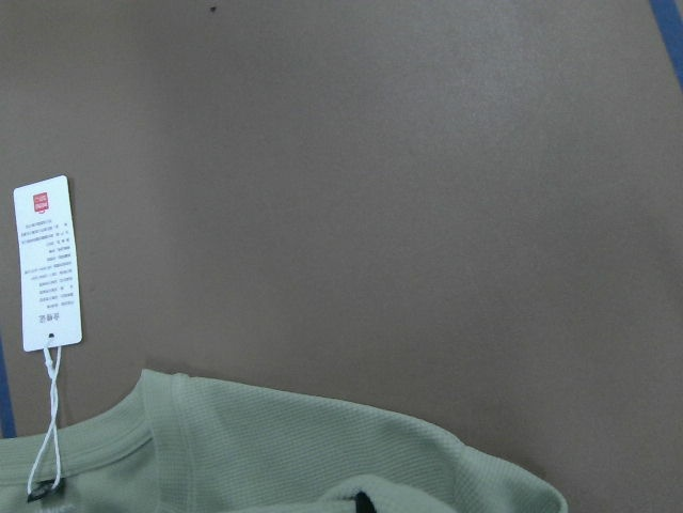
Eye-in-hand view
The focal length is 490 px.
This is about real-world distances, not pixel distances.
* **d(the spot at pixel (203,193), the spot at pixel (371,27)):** 12.8 cm
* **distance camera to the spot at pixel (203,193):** 27.5 cm
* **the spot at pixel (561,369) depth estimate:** 22.4 cm
